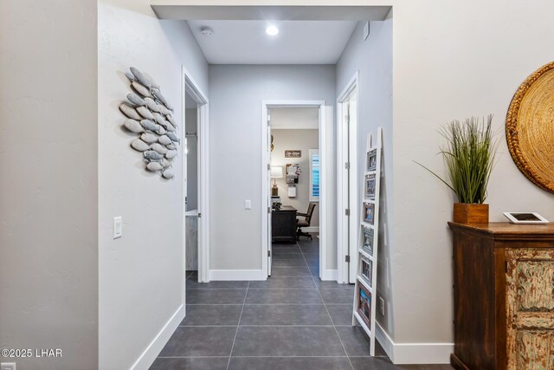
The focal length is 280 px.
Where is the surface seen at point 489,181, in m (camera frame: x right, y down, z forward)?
(1.51, -0.02, 1.97)

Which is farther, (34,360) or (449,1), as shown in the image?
(449,1)

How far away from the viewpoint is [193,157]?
5.35 meters

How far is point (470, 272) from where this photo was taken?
5.71 feet

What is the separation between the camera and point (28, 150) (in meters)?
1.35

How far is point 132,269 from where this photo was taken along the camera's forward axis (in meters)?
1.69

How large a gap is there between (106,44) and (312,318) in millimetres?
2621

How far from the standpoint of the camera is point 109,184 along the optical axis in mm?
1456

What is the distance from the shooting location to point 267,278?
12.3 feet

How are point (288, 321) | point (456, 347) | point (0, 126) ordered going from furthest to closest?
point (288, 321), point (456, 347), point (0, 126)

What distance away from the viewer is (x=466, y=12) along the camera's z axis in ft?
6.46

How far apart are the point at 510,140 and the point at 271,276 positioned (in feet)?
9.82

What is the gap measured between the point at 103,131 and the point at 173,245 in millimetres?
1266

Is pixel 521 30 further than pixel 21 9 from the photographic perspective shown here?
Yes

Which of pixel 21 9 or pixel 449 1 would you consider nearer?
pixel 21 9

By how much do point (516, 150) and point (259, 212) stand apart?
2.68 m

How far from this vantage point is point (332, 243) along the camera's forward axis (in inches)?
147

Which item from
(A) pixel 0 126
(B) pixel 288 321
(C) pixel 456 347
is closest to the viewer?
(A) pixel 0 126

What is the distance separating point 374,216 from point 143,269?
1713 mm

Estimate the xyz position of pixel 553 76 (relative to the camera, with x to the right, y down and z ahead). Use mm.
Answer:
(1935, -757, 1944)

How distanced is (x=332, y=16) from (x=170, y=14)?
120 centimetres

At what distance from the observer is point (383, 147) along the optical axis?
2.15m

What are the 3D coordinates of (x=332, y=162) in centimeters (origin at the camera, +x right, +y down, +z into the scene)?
(75, -30, 373)
